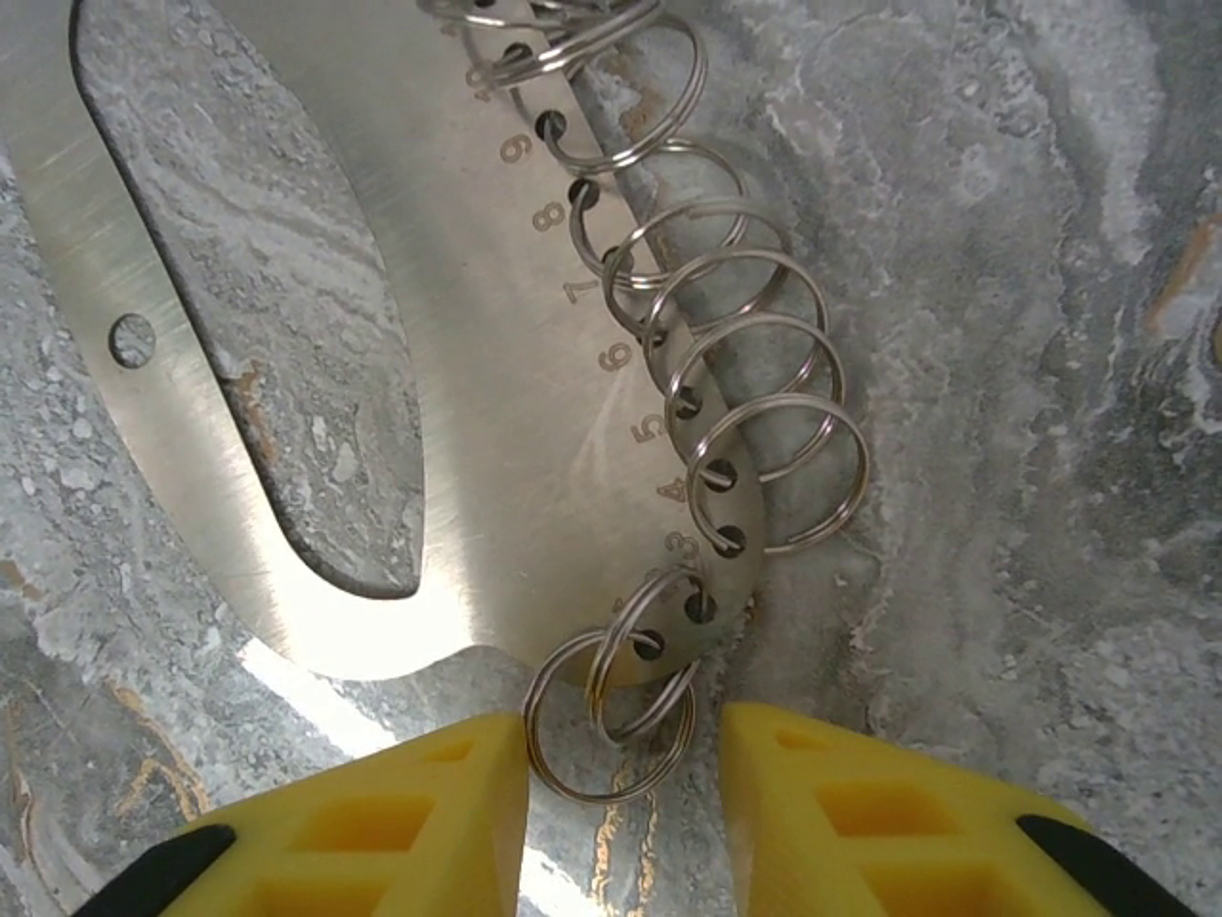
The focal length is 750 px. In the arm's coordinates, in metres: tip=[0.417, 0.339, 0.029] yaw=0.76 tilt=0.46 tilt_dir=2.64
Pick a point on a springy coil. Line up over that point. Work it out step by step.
Springy coil: at (579, 29)
Going straight down, the gripper lands at: (631, 716)
Offset right in the image: about -0.004 m
Offset up in the image: about 0.093 m
Image right, in the arm's axes = (cos(yaw), sin(yaw)) = (cos(0.76), sin(0.76)) = (0.725, 0.689)
Image up, in the arm's axes = (-sin(yaw), cos(yaw)) = (-0.689, 0.725)
Move = offset right * image right + offset up * image up = -0.004 * (0.725, 0.689) + 0.093 * (-0.689, 0.725) = (-0.067, 0.065) m
New position = tip + move = (0.417, 0.339) + (-0.067, 0.065) = (0.350, 0.404) m
Length of the move = sqrt((-0.067)^2 + 0.065^2) = 0.093 m
Lined up before the move (within 0.02 m)? 0.093 >= 0.02, so no
